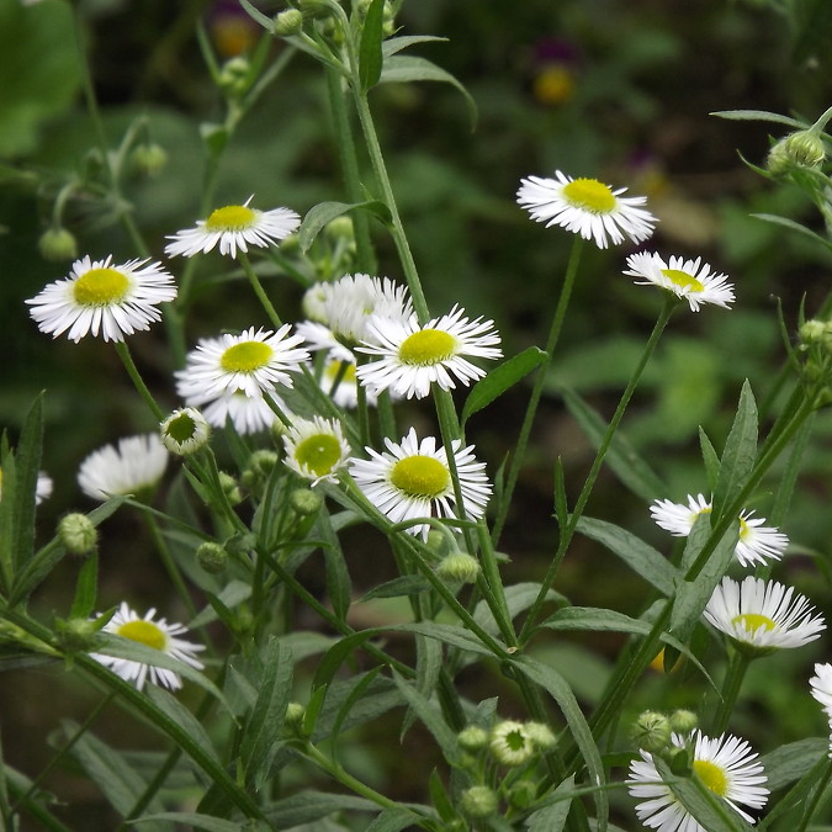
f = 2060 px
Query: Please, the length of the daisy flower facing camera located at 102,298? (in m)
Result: 0.018 metres
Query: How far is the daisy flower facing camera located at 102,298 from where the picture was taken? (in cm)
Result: 25.2 centimetres
